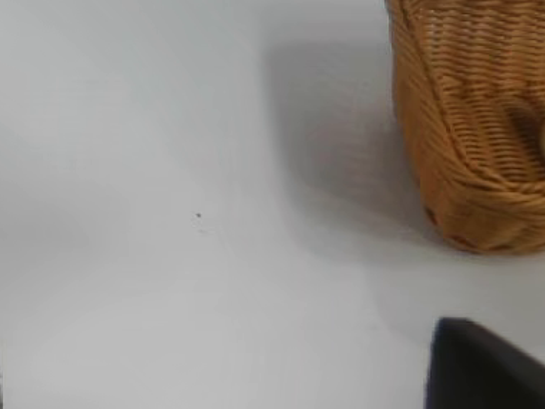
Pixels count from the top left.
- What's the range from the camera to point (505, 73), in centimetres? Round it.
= 55
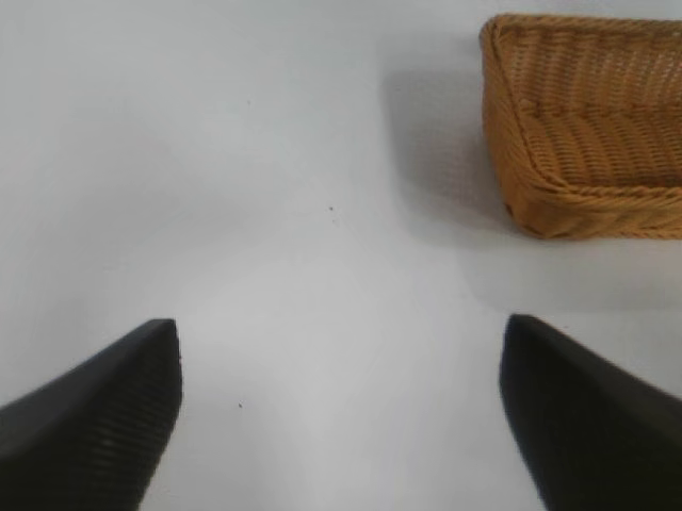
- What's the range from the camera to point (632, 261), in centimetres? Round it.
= 44
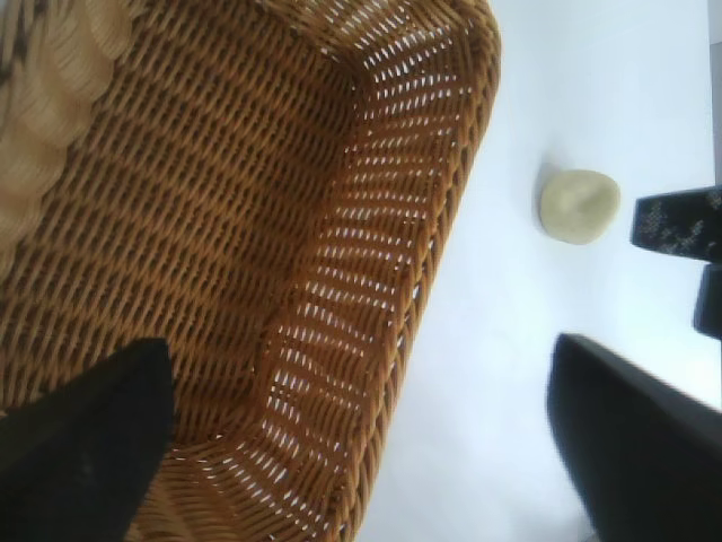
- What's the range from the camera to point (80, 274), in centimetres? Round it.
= 25
